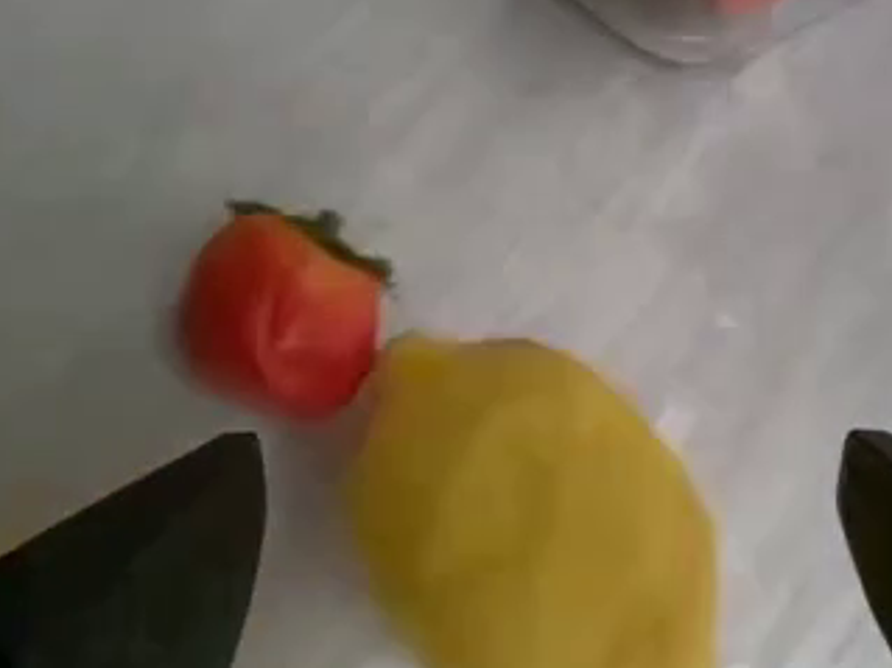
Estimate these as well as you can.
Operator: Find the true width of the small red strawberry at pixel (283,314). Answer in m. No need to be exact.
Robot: around 0.03 metres
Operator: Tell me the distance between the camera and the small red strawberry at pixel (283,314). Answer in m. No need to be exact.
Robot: around 0.13 metres
